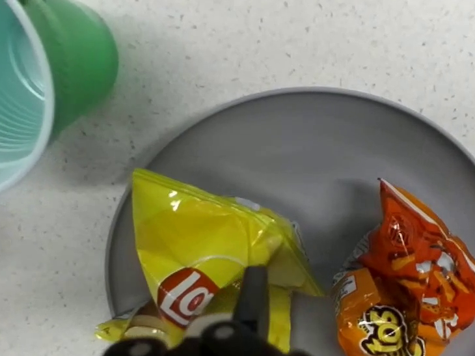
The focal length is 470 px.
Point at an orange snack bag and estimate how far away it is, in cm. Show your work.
Pixel: (413, 286)
Endpoints: (338, 343), (449, 231)
Apparent size = sqrt((449 - 338)**2 + (343 - 231)**2) = 158 px
Actual size ~ 9.1 cm
Depth = focal length * actual size / apparent size = 470 * 9.1 / 158 = 27.1 cm
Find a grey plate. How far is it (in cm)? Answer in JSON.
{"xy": [302, 130], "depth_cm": 28.4}
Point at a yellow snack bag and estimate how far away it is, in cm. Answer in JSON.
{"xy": [205, 234], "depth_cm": 23.9}
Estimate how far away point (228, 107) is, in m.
0.274
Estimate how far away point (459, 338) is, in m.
0.340
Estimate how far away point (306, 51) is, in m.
0.270
